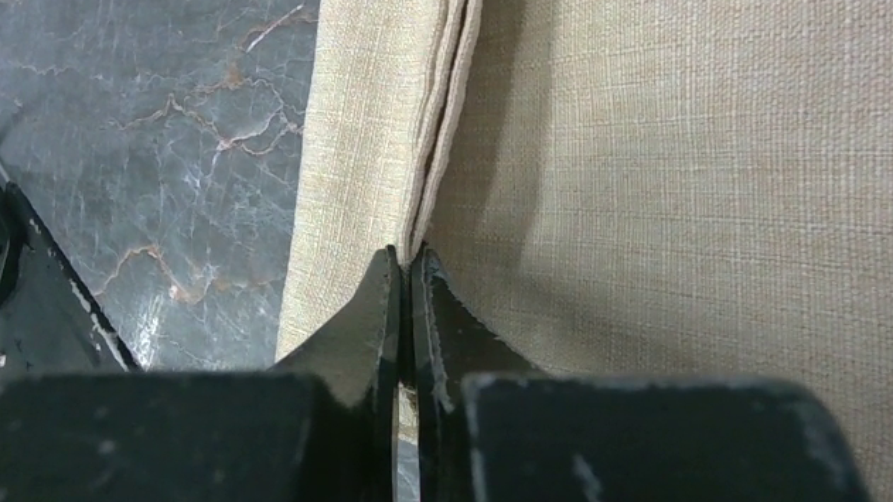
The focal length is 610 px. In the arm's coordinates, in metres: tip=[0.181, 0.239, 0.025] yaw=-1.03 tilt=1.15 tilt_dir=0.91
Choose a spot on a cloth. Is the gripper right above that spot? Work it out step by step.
Cloth: pixel (721, 197)
Going straight down, the gripper lands at: (451, 262)
Error right in the image ≈ 0.068 m
Error up in the image ≈ 0.012 m
Image right, in the arm's axes = (cos(yaw), sin(yaw)) = (cos(-1.03), sin(-1.03)) = (0.515, -0.857)
Image up, in the arm's axes = (-sin(yaw), cos(yaw)) = (0.857, 0.515)
Move = error right × image right + error up × image up = 0.068 × (0.515, -0.857) + 0.012 × (0.857, 0.515) = (0.045, -0.052) m
New position = tip + move = (0.181, 0.239) + (0.045, -0.052) = (0.226, 0.187) m
Distance to move = √(0.045² + (-0.052)²) = 0.069 m
Lined up (within 0.02 m)? 0.069 ≥ 0.02, so no
